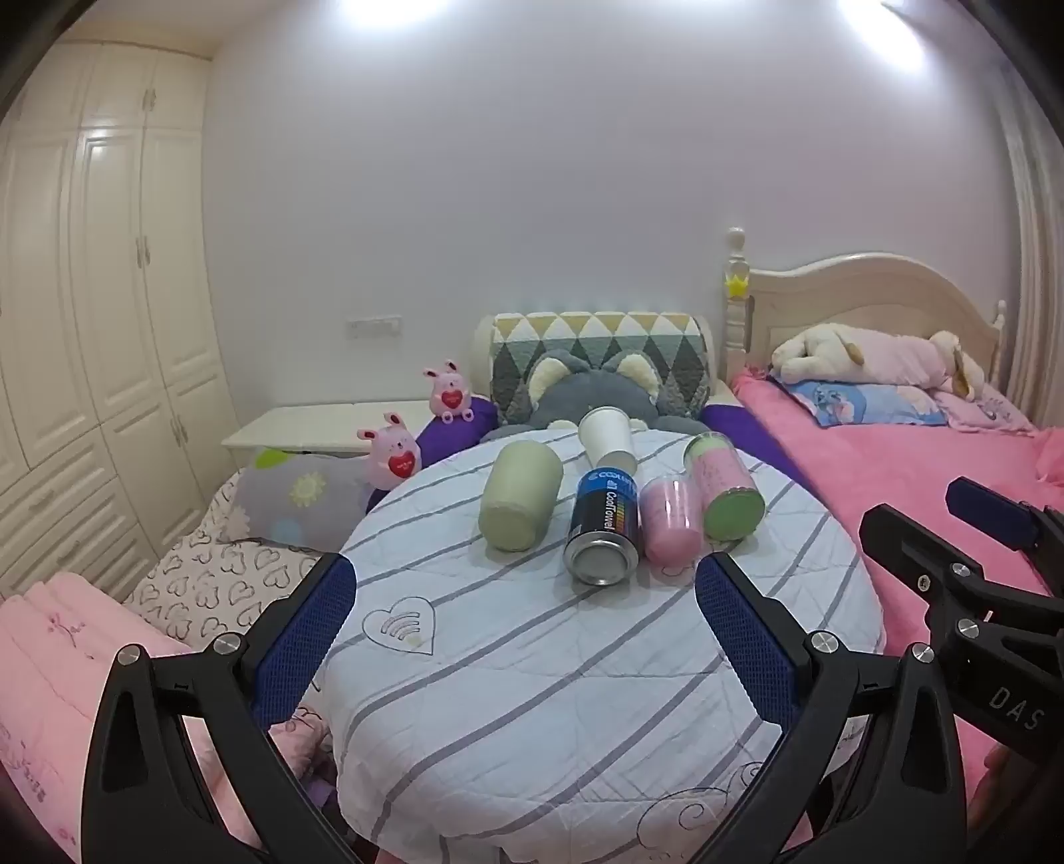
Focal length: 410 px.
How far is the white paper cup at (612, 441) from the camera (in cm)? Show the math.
Actual size ≈ 6.0 cm
Endpoints: (584, 447), (632, 438)
Size in pixels = sqrt((632 - 584)^2 + (447 - 438)^2) = 49 px
Depth = focal length * actual size / size in pixels = 410 * 6.0 / 49 = 50.2 cm
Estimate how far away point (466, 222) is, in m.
1.23
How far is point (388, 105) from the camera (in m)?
1.05
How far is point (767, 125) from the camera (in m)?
0.89
